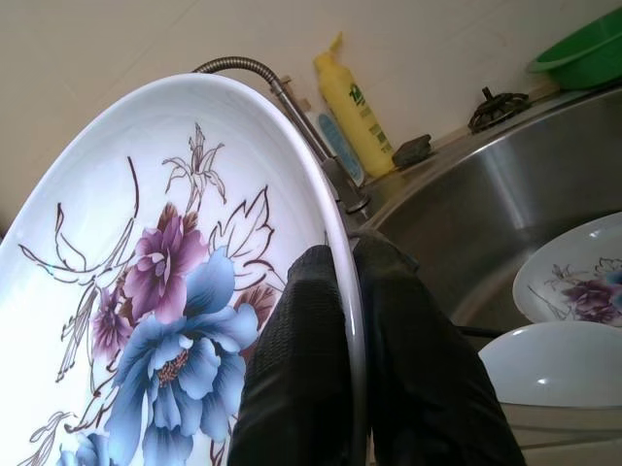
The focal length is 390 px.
So how far away from us is the spot at (523,99) in this picture? Reply in plain English. The range from the camera to the spot at (523,99) is 0.474 metres.
So how far away from us is the spot at (326,190) in this picture? Reply in plain English. The range from the camera to the spot at (326,190) is 0.084 metres.
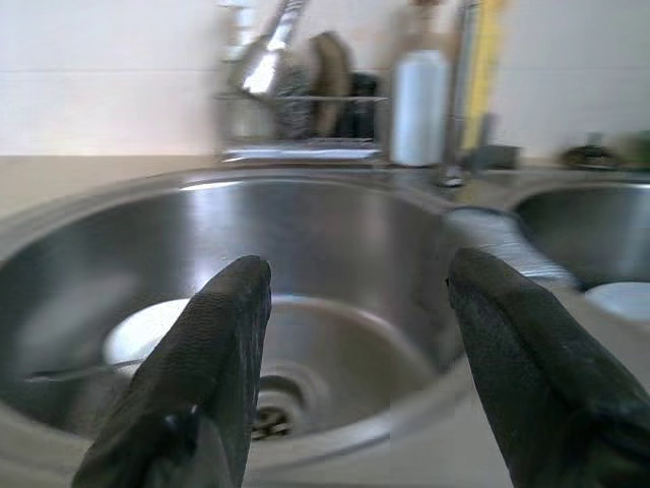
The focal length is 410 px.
So how far away from us is the spot at (595,349) in this picture? Reply in plain English. The range from the camera to the spot at (595,349) is 0.061 metres.
So how far away from us is the spot at (254,145) in this picture? Reply in plain English. The range from the camera to the spot at (254,145) is 0.511 metres.
